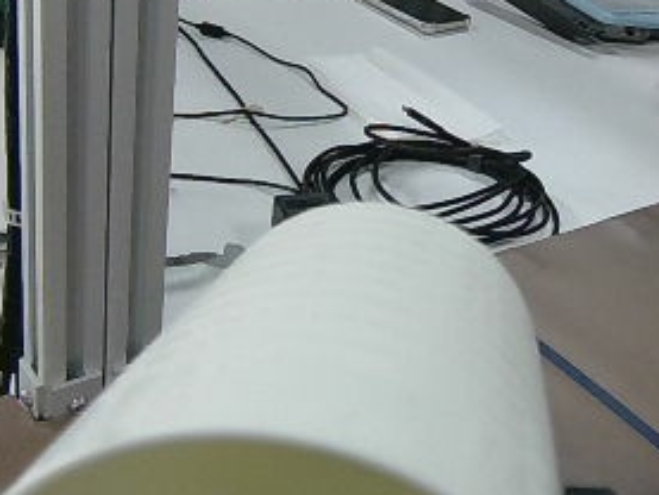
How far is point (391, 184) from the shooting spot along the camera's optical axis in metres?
0.982

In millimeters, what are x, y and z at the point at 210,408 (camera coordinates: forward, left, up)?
(128, 13, -18)

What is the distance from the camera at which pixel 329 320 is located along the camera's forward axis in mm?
147

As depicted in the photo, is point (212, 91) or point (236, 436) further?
point (212, 91)

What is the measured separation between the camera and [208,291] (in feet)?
0.568

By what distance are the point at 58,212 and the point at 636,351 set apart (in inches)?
14.41

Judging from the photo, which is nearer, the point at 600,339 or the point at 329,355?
the point at 329,355

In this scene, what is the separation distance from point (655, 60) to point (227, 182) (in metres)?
0.637

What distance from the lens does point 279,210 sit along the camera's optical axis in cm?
89.0

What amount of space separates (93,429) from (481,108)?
1051 mm

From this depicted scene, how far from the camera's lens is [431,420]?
130 millimetres

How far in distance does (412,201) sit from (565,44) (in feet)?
1.610

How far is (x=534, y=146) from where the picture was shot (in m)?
1.090

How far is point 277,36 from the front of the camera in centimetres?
125.6

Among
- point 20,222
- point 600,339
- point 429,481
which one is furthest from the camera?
point 600,339

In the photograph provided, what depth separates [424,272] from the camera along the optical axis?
0.170 metres

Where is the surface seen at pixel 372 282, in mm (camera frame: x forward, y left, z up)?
(161, -6, -5)

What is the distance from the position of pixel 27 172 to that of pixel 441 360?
0.402m

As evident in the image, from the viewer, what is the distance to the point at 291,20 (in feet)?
4.278

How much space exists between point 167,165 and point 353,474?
0.362m

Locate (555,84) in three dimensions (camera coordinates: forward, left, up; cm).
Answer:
(123.4, -25.7, 18.6)

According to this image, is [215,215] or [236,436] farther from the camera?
[215,215]

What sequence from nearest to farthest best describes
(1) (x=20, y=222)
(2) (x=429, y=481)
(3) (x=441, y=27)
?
(2) (x=429, y=481), (1) (x=20, y=222), (3) (x=441, y=27)
